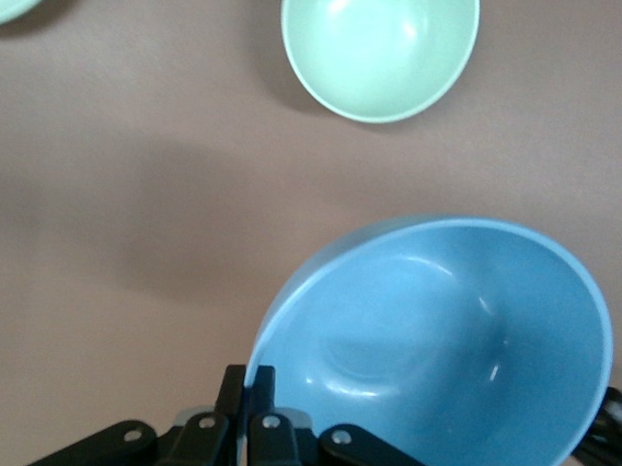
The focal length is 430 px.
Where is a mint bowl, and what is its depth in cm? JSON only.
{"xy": [379, 44], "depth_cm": 33.1}
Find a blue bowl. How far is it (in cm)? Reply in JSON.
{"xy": [437, 349], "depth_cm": 19.1}
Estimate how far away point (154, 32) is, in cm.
33.5
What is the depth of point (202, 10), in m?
0.331
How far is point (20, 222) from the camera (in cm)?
37.6
